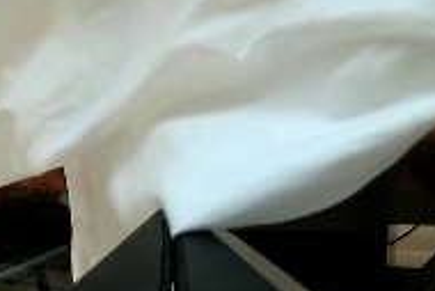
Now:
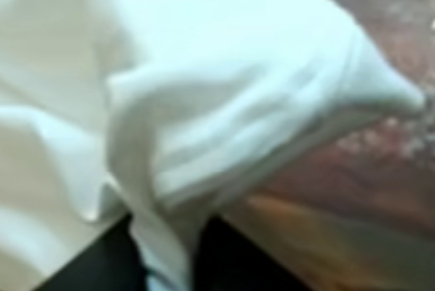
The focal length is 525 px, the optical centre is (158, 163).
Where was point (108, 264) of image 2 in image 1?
on the gripper
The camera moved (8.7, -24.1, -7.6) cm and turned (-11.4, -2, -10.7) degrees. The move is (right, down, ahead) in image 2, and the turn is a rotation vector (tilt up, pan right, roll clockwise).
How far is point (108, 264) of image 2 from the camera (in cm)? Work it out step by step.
Same point in image 1: it moves with the camera, so can't triangulate
Estimated depth ~ 12.3 cm
